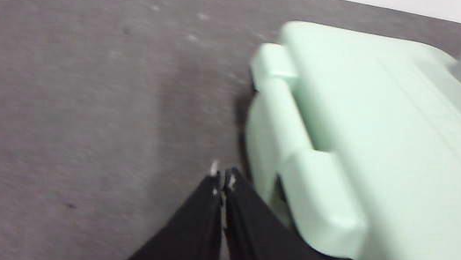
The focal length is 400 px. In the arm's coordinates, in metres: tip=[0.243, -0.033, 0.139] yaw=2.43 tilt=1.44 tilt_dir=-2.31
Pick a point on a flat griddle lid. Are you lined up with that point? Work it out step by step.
Flat griddle lid: at (393, 139)
Where the gripper would land, going straight down: below the picture
Offset right in the picture ≈ 0.101 m
Offset up in the picture ≈ 0.088 m
Picture right, in the arm's axes = (cos(yaw), sin(yaw)) = (cos(2.43), sin(2.43)) = (-0.757, 0.653)
Picture up, in the arm's axes = (-sin(yaw), cos(yaw)) = (-0.653, -0.757)
Move = offset right · picture right + offset up · picture up = 0.101 · (-0.757, 0.653) + 0.088 · (-0.653, -0.757) = (-0.134, -0.001) m
New position = tip + move = (0.243, -0.033) + (-0.134, -0.001) = (0.109, -0.034) m
Length of the move = √((-0.134)² + (-0.001)²) = 0.134 m
Lined up (within 0.02 m)? 0.134 ≥ 0.02, so no
